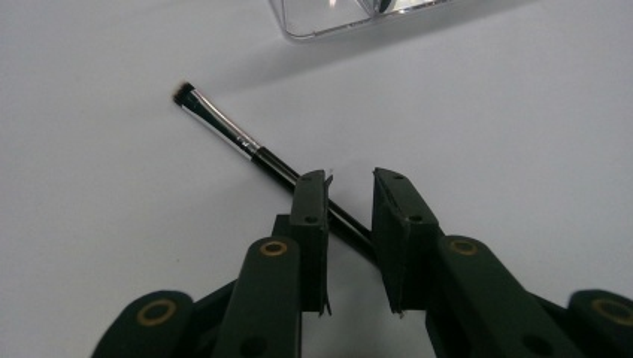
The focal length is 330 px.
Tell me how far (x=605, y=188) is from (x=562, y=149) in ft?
0.07

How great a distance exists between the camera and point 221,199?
4.69 inches

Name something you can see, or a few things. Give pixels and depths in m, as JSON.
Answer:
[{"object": "makeup brush", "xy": [247, 146], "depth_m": 0.128}]

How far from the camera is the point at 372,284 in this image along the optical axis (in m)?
0.11

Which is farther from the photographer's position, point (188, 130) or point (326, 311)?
point (188, 130)

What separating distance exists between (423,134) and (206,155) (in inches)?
3.39

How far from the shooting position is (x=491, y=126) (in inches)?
5.20

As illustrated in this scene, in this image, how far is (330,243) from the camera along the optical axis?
107mm

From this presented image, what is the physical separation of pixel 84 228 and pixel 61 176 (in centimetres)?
2.5

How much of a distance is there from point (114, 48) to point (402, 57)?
13.2 cm

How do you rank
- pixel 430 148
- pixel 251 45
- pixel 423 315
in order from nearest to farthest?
pixel 423 315 < pixel 430 148 < pixel 251 45

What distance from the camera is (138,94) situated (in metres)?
0.14

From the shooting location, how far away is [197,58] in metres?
0.15

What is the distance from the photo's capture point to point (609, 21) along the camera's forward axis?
15.6 centimetres

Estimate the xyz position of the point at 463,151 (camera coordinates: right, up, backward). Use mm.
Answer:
(58, 11, -128)

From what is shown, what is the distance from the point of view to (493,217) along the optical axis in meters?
0.12

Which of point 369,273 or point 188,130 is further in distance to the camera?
point 188,130

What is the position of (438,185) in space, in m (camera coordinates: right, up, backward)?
(0.045, -0.003, -0.122)
